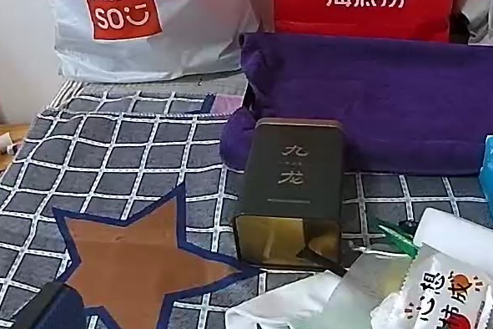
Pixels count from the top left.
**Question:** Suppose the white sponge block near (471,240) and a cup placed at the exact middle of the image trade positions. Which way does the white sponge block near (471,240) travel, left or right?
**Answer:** left

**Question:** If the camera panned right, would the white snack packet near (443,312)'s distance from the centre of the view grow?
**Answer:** no

